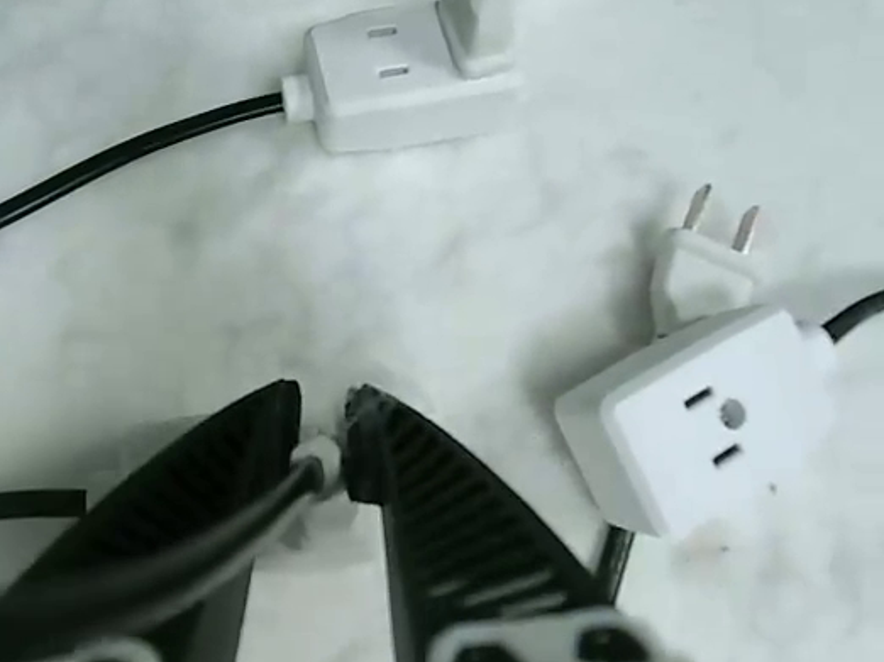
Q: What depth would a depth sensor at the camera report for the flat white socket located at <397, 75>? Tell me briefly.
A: That's 17.7 cm.
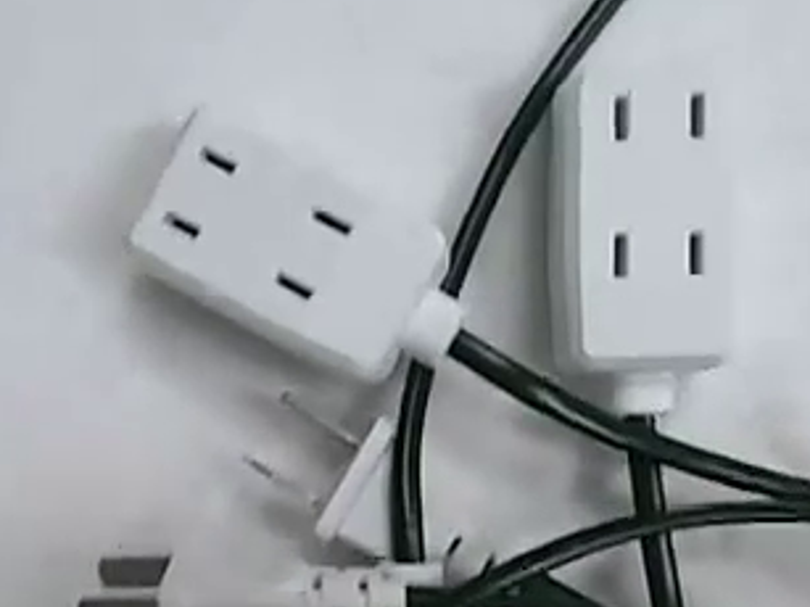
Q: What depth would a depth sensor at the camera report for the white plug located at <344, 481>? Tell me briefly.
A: That's 19.5 cm.
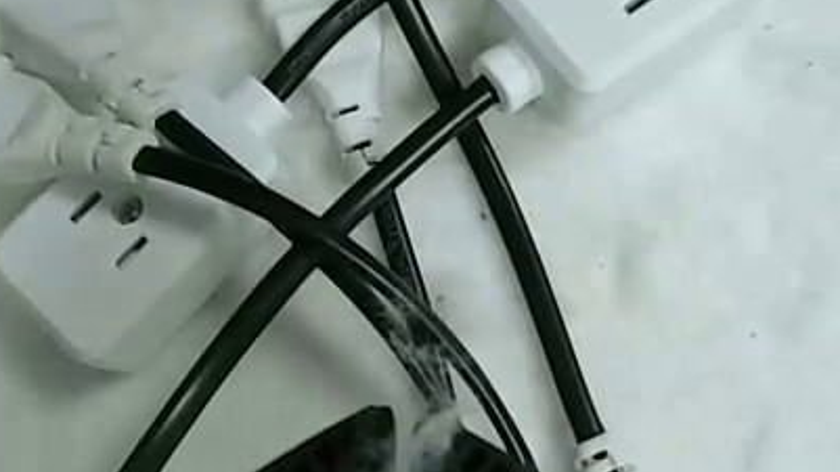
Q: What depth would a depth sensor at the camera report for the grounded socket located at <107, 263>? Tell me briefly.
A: That's 16.5 cm.
